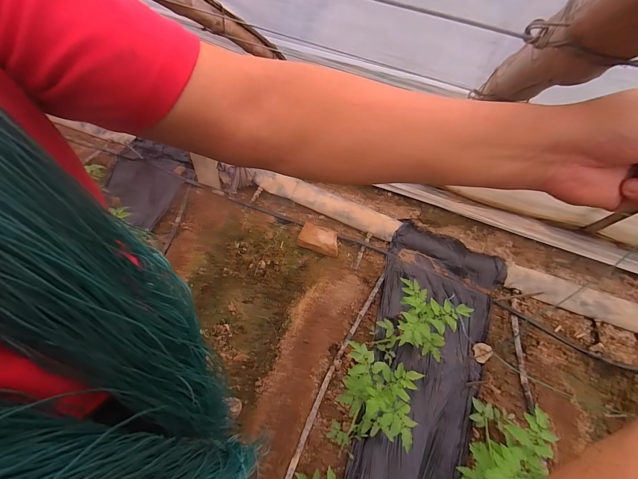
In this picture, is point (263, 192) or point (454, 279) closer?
point (454, 279)

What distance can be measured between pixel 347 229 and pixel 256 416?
84.9 centimetres

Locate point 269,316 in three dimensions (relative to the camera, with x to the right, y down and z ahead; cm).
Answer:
(-22.3, 34.7, 136.4)

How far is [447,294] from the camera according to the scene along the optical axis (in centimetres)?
131.4

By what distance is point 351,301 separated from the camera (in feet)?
4.179

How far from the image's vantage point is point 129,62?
0.188 m

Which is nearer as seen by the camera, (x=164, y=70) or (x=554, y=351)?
(x=164, y=70)

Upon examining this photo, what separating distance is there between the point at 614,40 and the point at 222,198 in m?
1.519

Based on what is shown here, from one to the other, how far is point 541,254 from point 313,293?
3.508ft

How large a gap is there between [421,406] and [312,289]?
1.963 ft

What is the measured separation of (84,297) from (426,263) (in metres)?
1.301

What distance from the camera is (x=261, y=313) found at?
137.2 centimetres

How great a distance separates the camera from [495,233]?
143.2 centimetres

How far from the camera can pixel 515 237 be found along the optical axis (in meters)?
1.415

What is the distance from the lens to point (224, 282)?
1412 millimetres

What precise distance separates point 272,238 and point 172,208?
0.556 meters

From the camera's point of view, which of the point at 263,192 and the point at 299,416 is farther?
the point at 263,192

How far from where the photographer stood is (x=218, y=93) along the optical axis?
8.89 inches

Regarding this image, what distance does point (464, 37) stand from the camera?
0.388 metres

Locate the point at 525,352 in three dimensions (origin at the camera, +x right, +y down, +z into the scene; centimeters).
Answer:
(81.4, 44.3, 118.8)

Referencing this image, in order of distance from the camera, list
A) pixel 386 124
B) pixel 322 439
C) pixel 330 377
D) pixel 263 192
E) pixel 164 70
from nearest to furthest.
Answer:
pixel 164 70 → pixel 386 124 → pixel 322 439 → pixel 330 377 → pixel 263 192

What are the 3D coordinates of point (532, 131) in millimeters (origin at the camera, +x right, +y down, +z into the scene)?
(152, -77, 214)

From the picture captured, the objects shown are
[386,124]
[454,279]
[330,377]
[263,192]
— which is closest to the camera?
[386,124]
